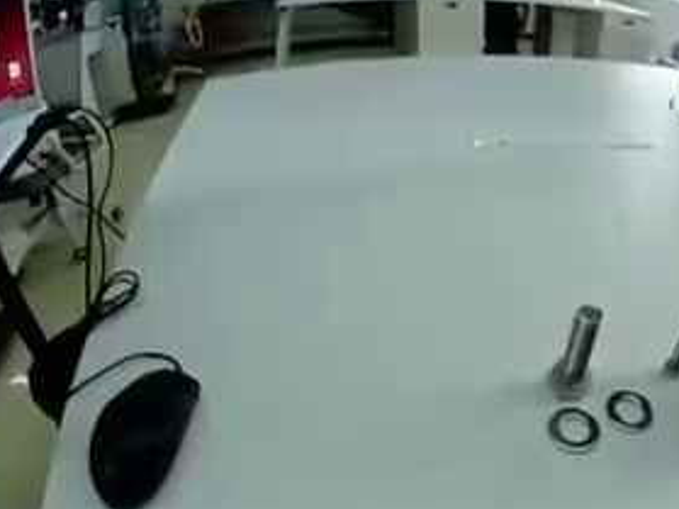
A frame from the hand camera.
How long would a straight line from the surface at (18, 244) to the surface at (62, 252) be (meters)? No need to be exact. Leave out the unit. 0.25
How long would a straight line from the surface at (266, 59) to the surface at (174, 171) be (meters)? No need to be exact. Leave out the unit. 4.17
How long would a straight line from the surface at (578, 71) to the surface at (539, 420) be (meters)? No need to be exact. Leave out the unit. 1.03
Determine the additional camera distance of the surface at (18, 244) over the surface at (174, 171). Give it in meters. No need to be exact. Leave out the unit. 1.21
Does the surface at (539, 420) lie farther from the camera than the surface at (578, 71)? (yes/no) no
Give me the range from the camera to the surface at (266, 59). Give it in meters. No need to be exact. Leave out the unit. 4.50
